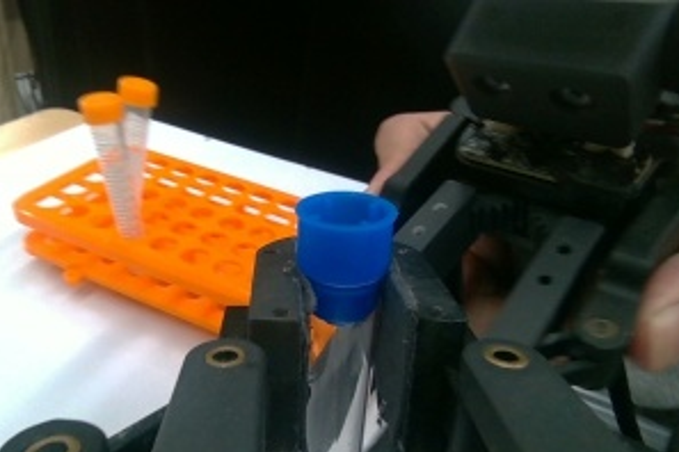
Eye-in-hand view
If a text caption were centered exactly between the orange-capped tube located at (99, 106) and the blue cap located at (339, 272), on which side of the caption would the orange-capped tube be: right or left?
left
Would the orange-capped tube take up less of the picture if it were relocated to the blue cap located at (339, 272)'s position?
no
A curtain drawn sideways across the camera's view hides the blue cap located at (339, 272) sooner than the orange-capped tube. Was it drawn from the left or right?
right
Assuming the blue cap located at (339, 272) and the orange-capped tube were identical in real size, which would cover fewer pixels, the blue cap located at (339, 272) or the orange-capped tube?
the orange-capped tube
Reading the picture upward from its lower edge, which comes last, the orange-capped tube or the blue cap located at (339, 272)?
the orange-capped tube
